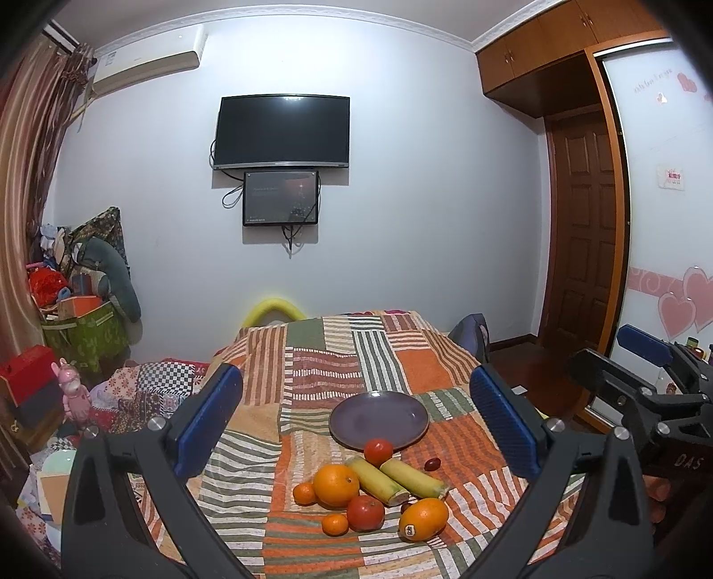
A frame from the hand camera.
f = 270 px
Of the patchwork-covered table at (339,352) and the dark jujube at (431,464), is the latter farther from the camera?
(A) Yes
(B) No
B
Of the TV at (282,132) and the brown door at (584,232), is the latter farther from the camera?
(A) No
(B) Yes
B
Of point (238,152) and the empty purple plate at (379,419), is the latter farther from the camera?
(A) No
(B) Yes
A
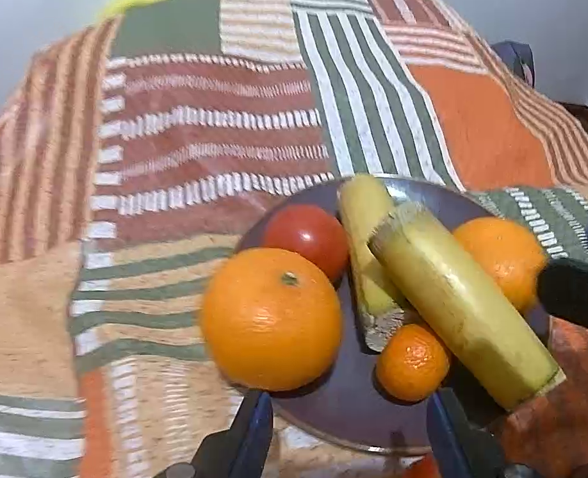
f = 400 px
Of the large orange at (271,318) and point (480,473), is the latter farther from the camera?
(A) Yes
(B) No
B
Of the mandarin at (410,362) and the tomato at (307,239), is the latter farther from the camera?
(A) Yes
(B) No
A
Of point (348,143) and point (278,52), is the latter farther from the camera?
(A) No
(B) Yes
B
